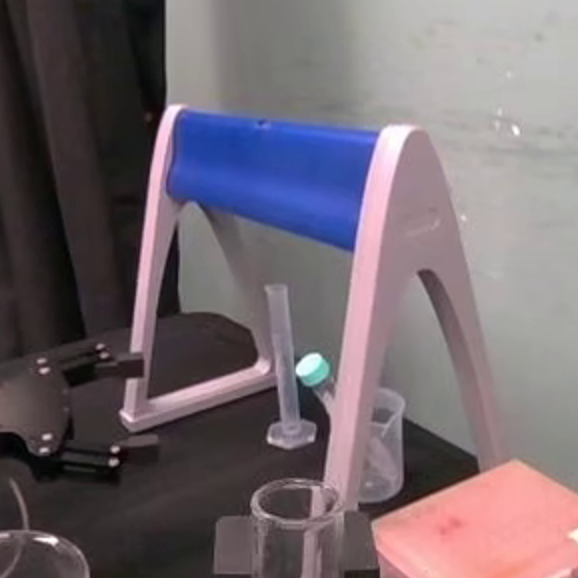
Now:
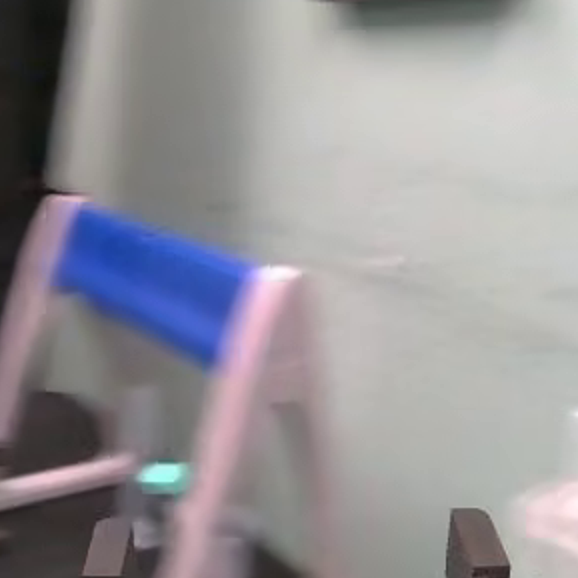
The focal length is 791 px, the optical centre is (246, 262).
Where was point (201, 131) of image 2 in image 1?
[299, 30]
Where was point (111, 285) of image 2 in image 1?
[228, 183]
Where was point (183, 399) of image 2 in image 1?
[320, 307]
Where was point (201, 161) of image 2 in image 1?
[304, 61]
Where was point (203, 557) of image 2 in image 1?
[359, 437]
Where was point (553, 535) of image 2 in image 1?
out of view
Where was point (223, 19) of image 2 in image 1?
out of view
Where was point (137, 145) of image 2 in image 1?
[237, 58]
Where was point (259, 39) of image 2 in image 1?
out of view
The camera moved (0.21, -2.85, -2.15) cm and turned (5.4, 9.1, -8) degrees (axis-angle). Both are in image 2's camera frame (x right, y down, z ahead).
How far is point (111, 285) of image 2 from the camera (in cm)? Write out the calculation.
Match in image 1: (228, 183)
Lens distortion: small
Without the rotation = (228, 183) rotated by (-5.4, -9.1, 8) degrees = (108, 246)
Parallax in y = 246 - 285 = -39 px
Pixels from centre = 246 - 262 = -16 px
Depth = (focal length * move down - pixels from centre * move ahead) / parallax = (791 * (-2.85) - (-16) * (-2.15)) / (-39) = (-2254.35 - 34.4) / (-39) = -2288.75 / (-39) = 58.7 cm
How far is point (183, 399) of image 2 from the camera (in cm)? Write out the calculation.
Match in image 1: (320, 307)
Lens distortion: small
Without the rotation = (320, 307) rotated by (-5.4, -9.1, 8) degrees = (182, 383)
Parallax in y = 383 - 399 = -16 px
Pixels from centre = 383 - 262 = 121 px
Depth = (focal length * move down - pixels from centre * move ahead) / parallax = (791 * (-2.85) - 121 * (-2.15)) / (-16) = (-2254.35 - (-260.15)) / (-16) = -1994.2 / (-16) = 124.6 cm
